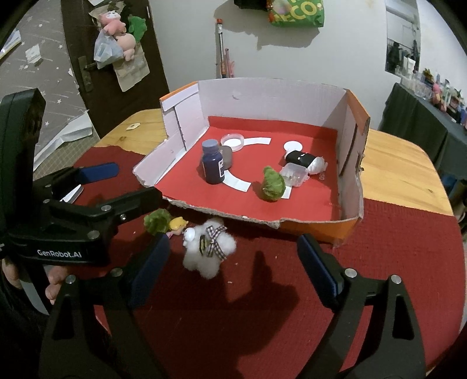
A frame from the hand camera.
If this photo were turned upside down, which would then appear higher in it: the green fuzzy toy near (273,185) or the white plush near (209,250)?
the white plush
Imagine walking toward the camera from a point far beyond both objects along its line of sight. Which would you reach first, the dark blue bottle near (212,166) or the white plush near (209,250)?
the dark blue bottle
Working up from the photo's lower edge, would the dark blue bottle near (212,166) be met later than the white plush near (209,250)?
yes
